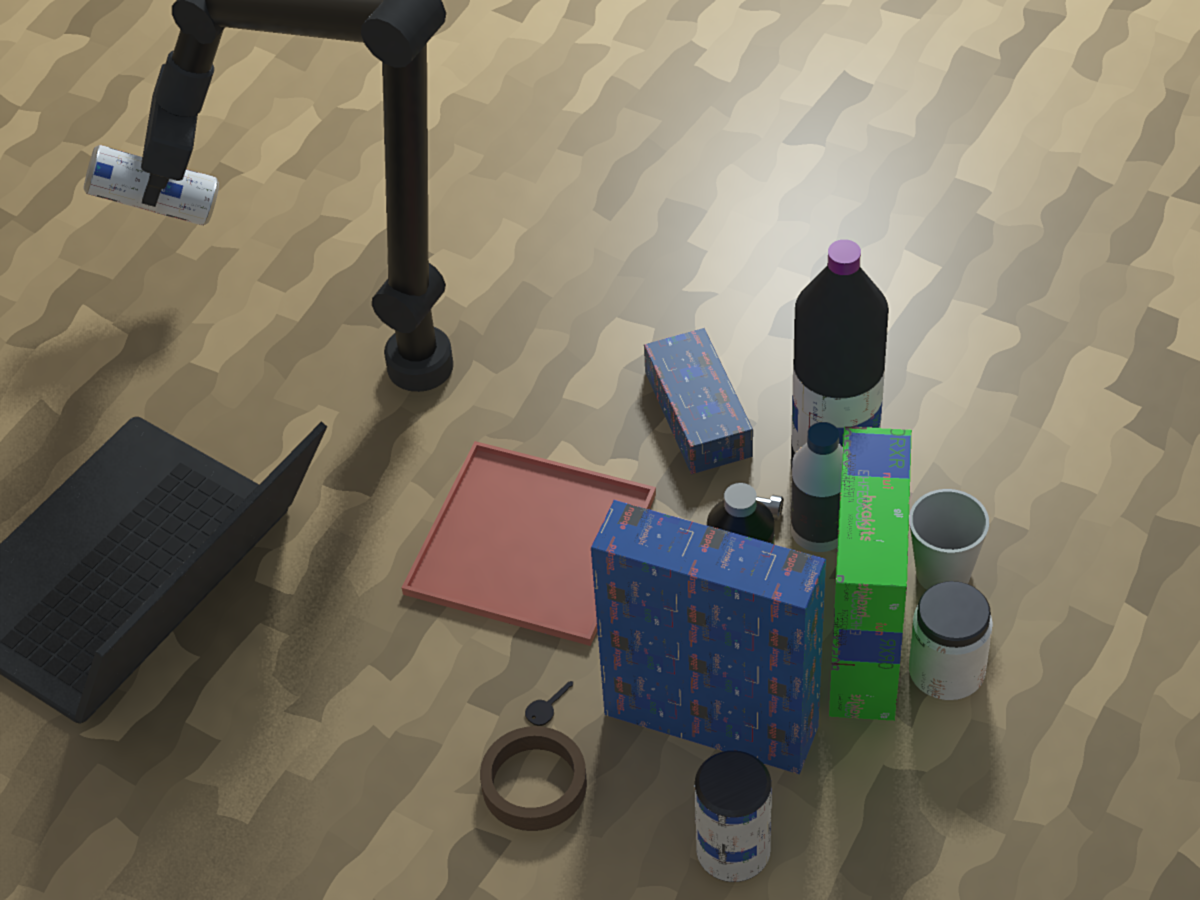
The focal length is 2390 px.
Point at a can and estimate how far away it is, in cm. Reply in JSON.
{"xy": [733, 815], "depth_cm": 203.0}
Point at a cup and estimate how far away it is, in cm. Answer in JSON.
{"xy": [947, 536], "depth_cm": 232.0}
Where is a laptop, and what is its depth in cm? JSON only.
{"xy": [125, 558], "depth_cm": 236.5}
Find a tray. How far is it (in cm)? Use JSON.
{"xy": [520, 541], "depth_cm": 236.8}
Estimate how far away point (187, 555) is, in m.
2.364
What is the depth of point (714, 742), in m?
2.202
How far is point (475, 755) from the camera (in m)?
2.218
